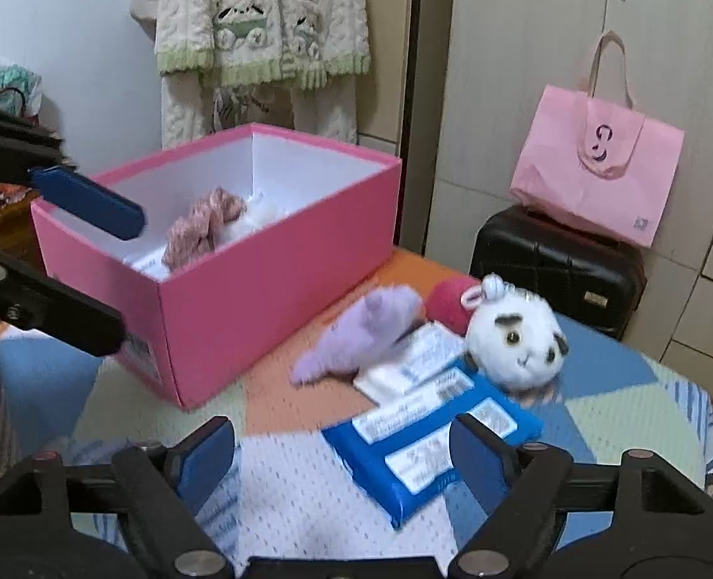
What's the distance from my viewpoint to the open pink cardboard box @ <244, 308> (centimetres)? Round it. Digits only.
32
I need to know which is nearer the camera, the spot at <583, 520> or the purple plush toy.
spot at <583, 520>
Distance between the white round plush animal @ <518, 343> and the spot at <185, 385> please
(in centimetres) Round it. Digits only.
23
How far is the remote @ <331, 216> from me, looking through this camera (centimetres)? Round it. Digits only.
Remote not found
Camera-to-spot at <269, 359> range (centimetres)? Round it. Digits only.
37
